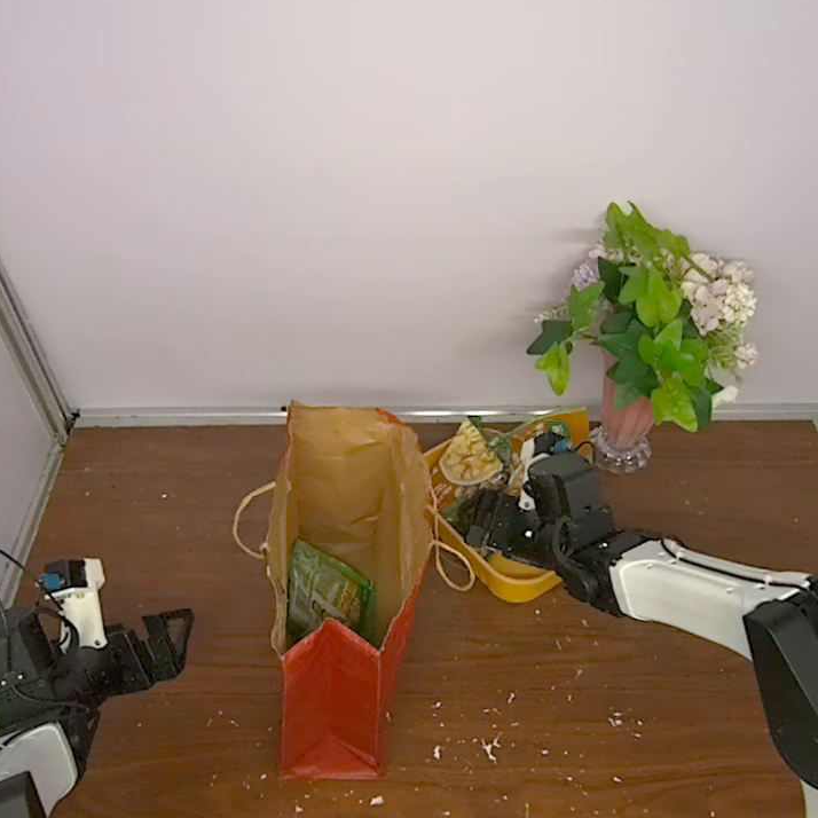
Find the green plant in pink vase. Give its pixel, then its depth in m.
(666, 317), 0.903 m
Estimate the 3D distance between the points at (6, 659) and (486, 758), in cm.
49.5
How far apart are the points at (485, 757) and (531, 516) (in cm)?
26.9
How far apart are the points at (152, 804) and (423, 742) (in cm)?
29.4
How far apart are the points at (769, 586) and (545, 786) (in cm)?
39.7
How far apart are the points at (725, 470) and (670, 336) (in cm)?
39.3
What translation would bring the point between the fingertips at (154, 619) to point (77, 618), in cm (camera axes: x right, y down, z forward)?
-4.4, -1.7, -10.2
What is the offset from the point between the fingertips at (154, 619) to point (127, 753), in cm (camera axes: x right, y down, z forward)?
-3.4, 15.2, 1.3
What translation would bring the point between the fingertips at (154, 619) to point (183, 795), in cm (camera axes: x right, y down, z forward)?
4.1, 18.3, -3.1
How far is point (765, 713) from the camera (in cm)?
57.3
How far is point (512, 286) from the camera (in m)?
1.077
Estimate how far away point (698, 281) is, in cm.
94.0
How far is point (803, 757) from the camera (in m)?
0.552
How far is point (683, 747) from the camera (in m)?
0.915
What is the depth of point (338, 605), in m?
0.993
